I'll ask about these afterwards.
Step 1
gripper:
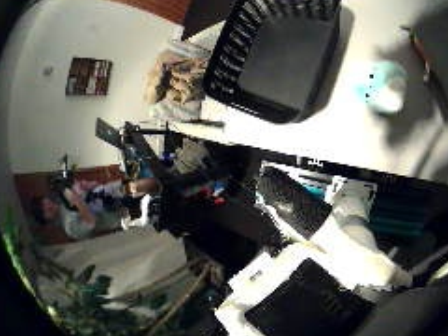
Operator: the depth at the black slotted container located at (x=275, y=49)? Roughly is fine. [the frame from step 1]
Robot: 310 millimetres
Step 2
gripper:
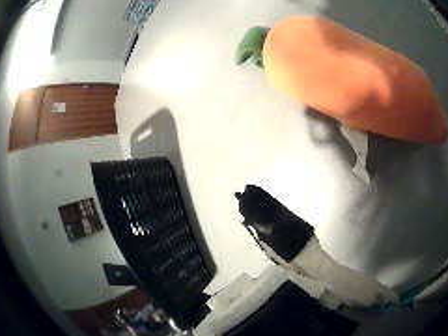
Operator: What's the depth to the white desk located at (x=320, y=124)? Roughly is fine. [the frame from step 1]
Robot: 292 millimetres
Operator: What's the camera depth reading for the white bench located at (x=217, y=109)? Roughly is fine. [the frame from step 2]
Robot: 164 millimetres
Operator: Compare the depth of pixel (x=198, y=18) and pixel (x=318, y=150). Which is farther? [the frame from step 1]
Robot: pixel (x=198, y=18)
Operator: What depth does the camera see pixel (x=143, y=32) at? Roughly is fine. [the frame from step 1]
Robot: 1479 millimetres
